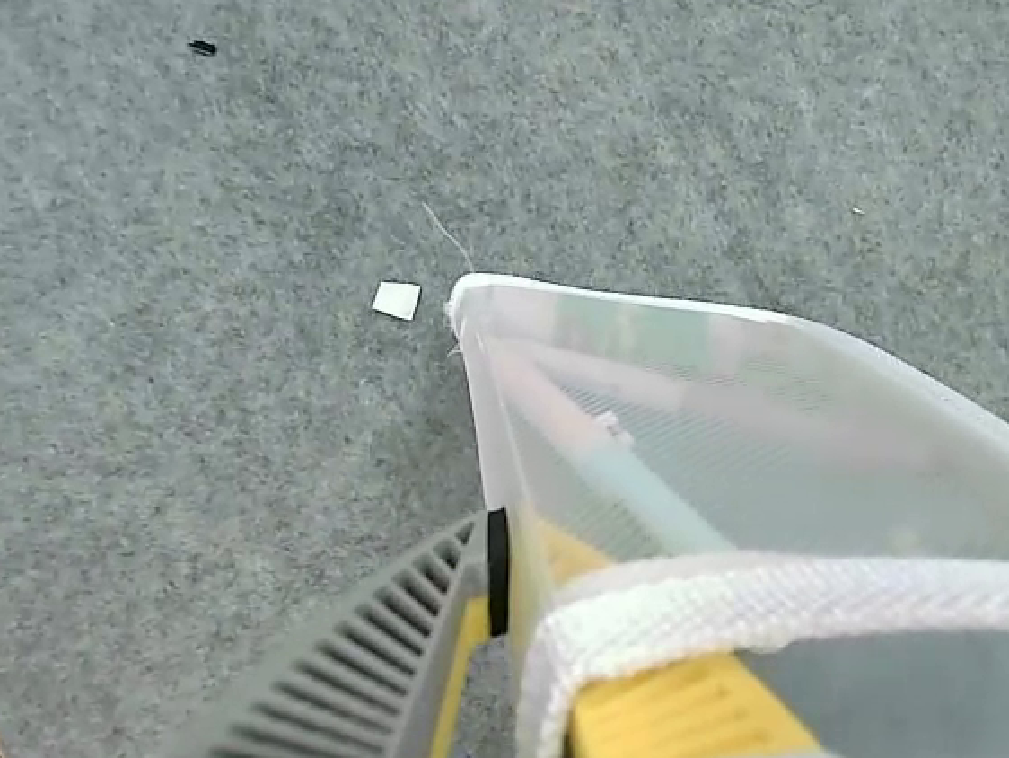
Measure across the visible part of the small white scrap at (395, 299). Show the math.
Real size ≈ 1.5 cm
Endpoints: (376, 294), (419, 305)
Size in pixels = √((419 - 376)² + (305 - 294)²) = 44 px
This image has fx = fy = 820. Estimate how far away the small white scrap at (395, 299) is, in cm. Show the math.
Depth = focal length · real size / size in pixels = 820 · 1.5 / 44 = 28.0 cm
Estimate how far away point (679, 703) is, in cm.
8.8
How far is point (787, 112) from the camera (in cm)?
31.5
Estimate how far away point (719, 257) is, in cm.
30.7
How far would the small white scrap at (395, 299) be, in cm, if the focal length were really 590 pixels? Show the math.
Depth = focal length · real size / size in pixels = 590 · 1.5 / 44 = 20.1 cm
